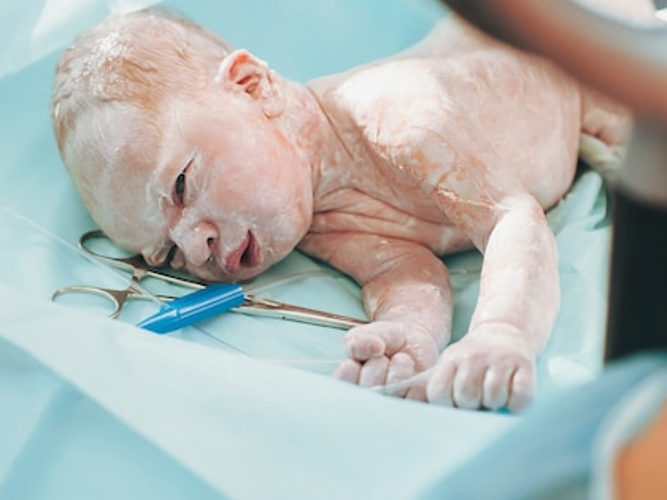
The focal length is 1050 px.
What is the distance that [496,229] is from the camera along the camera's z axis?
80cm

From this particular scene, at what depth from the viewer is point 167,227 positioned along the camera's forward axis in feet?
2.80

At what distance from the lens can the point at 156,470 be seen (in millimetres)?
516

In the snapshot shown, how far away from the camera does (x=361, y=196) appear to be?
3.16 feet

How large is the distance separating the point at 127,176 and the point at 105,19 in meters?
0.19

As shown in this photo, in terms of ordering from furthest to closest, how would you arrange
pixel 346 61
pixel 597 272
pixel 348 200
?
pixel 346 61, pixel 348 200, pixel 597 272

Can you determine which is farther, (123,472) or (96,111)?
(96,111)

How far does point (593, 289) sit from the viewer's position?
2.60 ft

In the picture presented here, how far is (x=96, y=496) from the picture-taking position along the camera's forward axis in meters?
0.52

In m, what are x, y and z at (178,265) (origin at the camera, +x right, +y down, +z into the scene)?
(-0.13, 0.01, 0.90)

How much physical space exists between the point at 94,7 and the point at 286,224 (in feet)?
1.19

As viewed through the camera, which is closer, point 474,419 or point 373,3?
point 474,419

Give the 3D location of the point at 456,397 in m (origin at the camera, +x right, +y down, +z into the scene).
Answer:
(0.07, 0.09, 0.62)

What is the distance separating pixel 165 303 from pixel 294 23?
48cm

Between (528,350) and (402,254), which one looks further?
(402,254)

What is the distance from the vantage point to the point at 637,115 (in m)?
0.30

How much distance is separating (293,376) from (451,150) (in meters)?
0.38

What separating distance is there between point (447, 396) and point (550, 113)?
16.6 inches

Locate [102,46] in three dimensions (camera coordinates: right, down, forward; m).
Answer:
(-0.20, -0.17, 0.90)

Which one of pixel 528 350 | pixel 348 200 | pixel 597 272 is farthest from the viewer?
pixel 348 200

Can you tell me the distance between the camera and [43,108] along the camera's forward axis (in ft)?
3.42

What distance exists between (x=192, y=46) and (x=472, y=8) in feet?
2.20

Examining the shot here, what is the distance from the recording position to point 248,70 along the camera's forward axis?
36.3 inches
